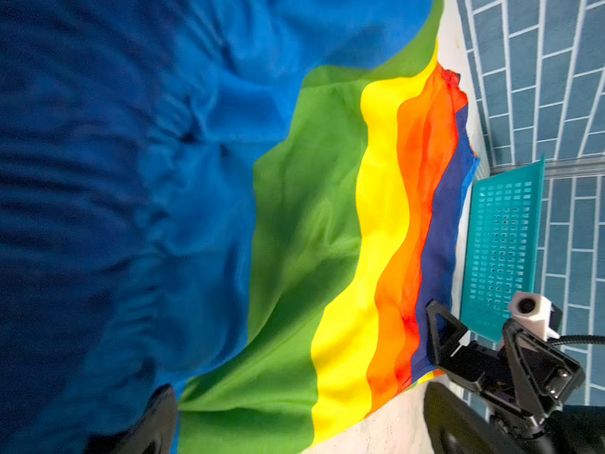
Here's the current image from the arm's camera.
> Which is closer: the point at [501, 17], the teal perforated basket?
The point at [501, 17].
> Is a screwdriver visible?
No.
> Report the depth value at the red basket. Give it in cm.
No red basket in this image.
